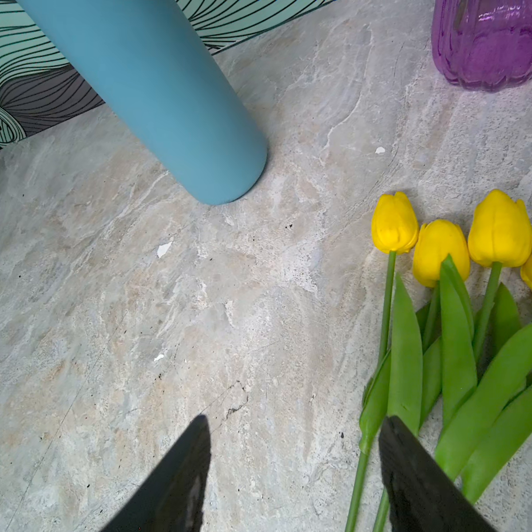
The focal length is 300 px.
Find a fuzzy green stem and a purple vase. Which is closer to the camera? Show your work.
Fuzzy green stem: at (497, 264), depth ≈ 19.0 cm
Purple vase: at (497, 41), depth ≈ 22.6 cm
Depths: 19.0 < 22.6
Closer: fuzzy green stem
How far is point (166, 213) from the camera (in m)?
0.366
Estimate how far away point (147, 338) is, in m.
0.301
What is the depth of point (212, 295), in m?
0.292
